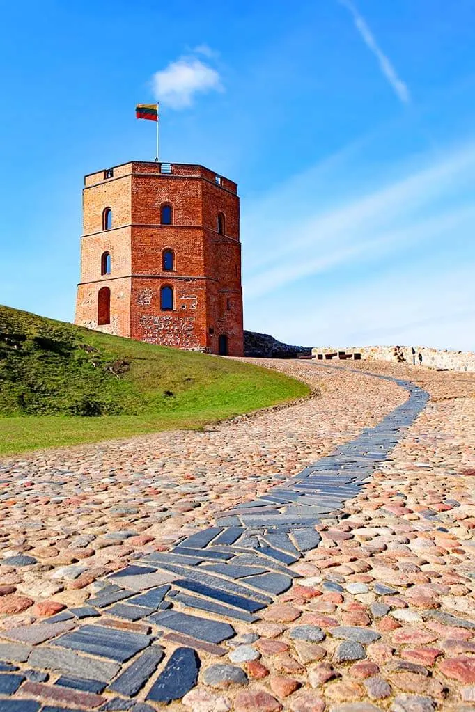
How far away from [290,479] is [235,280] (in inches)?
1431

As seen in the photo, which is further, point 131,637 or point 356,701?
point 131,637

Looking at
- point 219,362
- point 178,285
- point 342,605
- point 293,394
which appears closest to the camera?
point 342,605

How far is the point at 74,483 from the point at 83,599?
12.4 feet

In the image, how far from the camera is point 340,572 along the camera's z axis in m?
3.31

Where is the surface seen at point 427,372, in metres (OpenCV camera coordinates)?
(10.22, 0.86, 30.12)

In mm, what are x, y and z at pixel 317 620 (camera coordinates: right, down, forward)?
(386, 1269, 2691)

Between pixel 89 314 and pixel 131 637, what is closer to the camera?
pixel 131 637

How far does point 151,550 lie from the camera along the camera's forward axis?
151 inches

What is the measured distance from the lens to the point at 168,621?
2.69m

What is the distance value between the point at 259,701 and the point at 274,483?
4.19 meters

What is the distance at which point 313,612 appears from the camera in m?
2.78

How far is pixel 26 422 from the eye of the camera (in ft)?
48.9

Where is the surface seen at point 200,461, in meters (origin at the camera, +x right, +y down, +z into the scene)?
(-0.53, 1.53, 8.18)

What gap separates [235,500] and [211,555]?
5.76ft

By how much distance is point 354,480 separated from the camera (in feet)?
20.3

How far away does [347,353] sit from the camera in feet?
130

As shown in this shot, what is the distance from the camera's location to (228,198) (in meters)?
42.2

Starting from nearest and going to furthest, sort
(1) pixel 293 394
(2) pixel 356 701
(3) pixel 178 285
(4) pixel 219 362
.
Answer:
(2) pixel 356 701
(1) pixel 293 394
(4) pixel 219 362
(3) pixel 178 285

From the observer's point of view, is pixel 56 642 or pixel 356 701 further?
pixel 56 642

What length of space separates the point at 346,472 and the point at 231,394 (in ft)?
44.9

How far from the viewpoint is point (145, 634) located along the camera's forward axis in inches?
100

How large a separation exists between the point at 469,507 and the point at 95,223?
128 feet
